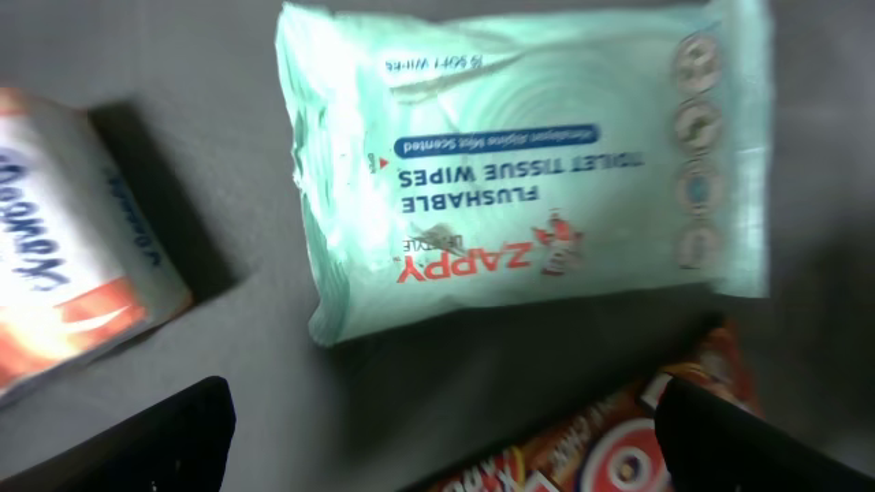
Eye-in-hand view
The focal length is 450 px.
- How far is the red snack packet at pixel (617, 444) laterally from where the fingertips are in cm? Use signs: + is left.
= -5.3
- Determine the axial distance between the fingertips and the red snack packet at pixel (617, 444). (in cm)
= 2.1
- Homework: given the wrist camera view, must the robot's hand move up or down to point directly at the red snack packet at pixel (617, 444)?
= down
